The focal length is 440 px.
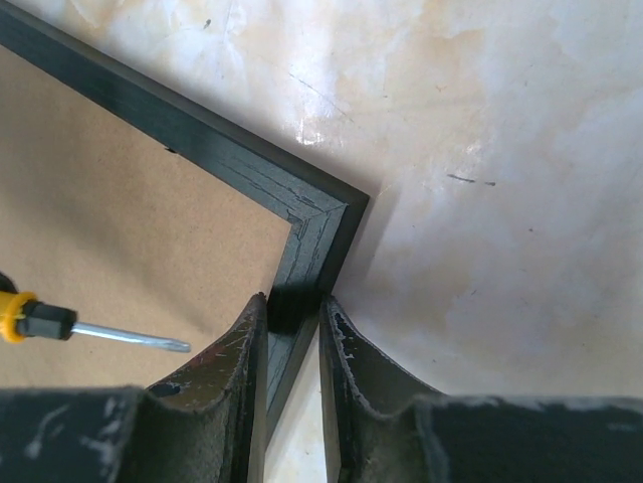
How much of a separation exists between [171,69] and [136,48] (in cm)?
2.1

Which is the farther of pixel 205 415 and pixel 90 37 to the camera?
pixel 90 37

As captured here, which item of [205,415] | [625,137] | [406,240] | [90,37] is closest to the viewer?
[205,415]

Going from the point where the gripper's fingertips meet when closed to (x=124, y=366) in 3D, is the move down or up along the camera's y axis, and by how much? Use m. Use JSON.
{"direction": "down", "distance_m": 0.042}

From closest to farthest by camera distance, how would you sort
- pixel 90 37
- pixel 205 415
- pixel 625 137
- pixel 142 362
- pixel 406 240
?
pixel 205 415 < pixel 625 137 < pixel 406 240 < pixel 90 37 < pixel 142 362

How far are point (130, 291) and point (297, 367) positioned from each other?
0.300 feet

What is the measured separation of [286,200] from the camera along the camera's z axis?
0.448ft

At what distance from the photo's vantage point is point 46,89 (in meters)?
0.194

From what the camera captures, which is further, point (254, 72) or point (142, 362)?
point (142, 362)

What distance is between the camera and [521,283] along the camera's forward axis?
0.117 metres

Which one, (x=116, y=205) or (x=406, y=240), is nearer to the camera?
(x=406, y=240)

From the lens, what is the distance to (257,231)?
0.150 m

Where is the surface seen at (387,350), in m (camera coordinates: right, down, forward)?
(0.021, 0.036, 0.143)

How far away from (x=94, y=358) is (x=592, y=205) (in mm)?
237

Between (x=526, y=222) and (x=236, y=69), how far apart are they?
10.4cm

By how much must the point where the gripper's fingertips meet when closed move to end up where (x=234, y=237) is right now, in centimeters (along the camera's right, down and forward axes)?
(-2.3, -2.3, 0.7)

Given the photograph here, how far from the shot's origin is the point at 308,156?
0.461 feet

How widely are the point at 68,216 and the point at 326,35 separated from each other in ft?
0.517

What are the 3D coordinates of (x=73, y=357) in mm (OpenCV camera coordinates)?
(-143, 67, 244)

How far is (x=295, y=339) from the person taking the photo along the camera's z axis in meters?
0.147

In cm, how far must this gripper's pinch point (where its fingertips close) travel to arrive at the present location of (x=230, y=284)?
3.0

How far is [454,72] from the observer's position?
0.113m

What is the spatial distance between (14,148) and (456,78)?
8.86 inches

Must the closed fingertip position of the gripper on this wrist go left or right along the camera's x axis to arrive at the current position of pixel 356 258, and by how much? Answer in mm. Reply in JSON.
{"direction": "right", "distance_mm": 19}

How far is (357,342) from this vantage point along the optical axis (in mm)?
100

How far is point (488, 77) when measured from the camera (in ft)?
0.357

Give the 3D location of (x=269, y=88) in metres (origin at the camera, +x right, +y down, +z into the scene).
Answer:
(-0.017, -0.050, 0.142)
